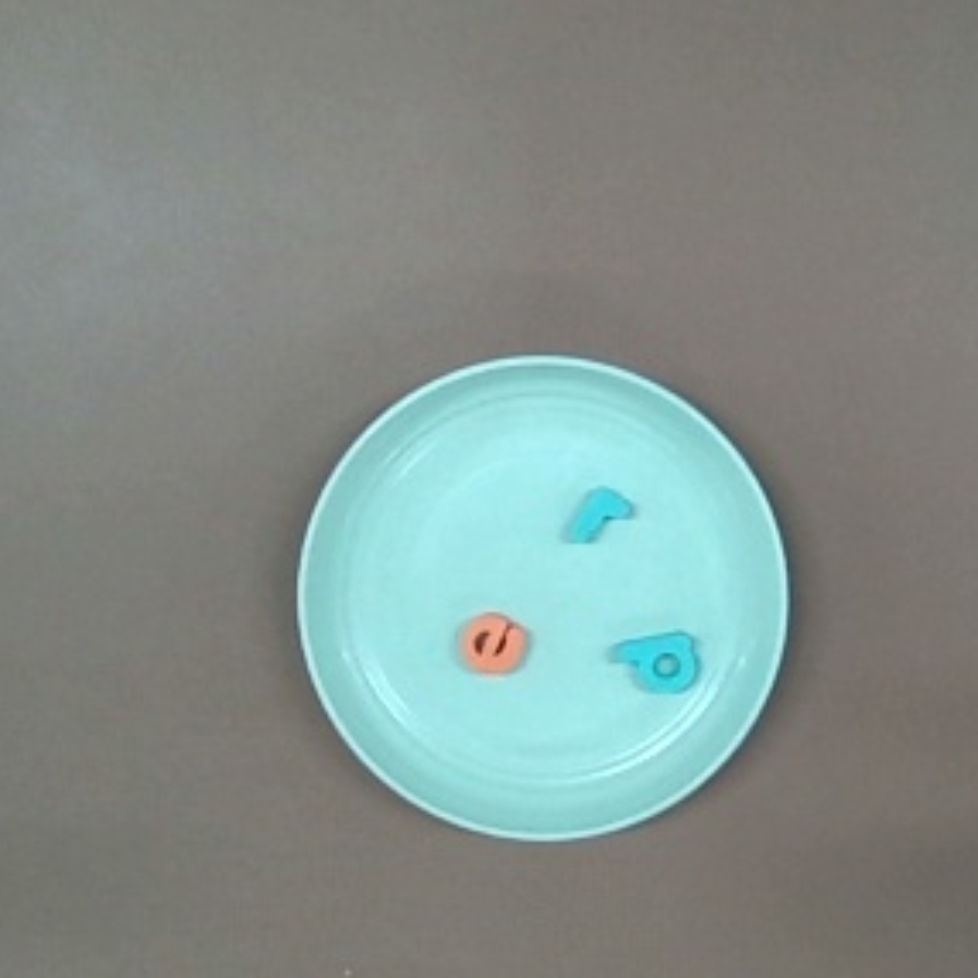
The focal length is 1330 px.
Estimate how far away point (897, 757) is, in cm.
57.2
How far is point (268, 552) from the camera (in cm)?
56.0
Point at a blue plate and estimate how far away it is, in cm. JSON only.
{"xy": [548, 494], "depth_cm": 55.3}
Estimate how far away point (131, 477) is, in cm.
55.6
